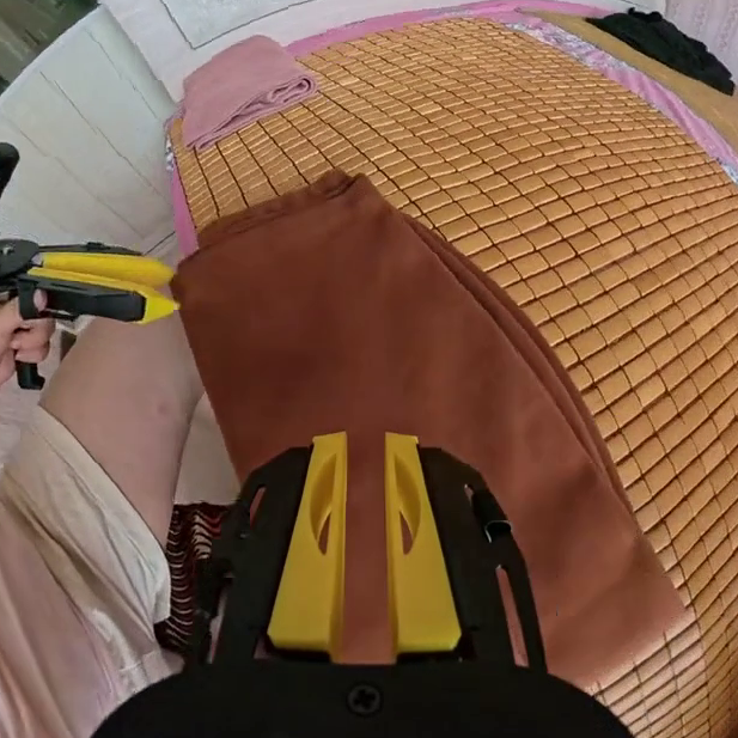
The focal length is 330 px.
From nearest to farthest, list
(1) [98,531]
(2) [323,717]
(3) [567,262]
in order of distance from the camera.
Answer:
(2) [323,717], (1) [98,531], (3) [567,262]

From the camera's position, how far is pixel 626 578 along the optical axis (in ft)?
0.639

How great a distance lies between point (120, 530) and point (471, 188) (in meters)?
0.559

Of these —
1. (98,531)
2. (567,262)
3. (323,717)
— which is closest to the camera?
(323,717)

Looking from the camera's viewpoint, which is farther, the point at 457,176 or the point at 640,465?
the point at 457,176

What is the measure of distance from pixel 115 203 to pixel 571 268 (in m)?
1.497

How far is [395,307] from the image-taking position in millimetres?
293

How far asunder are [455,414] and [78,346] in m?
0.445

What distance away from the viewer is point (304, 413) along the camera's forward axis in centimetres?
27.5

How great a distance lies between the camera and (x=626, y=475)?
0.248 m

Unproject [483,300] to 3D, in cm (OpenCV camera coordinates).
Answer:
(10.3, -6.4, 29.6)

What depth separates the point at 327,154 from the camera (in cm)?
45.2

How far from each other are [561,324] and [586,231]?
0.146m

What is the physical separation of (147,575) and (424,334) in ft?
1.267

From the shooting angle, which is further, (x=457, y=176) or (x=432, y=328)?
(x=457, y=176)

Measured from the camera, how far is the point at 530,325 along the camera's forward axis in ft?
0.984

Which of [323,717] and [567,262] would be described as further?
[567,262]

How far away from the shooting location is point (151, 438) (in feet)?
1.100

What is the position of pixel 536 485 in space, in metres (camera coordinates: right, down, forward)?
(0.134, 0.086, 0.234)

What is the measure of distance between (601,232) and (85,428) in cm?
62.4

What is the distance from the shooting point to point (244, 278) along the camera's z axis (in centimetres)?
31.5

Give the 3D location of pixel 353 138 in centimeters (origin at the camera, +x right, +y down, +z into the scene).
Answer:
(-2.2, -35.3, 45.8)

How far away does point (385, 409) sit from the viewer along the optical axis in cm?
26.6
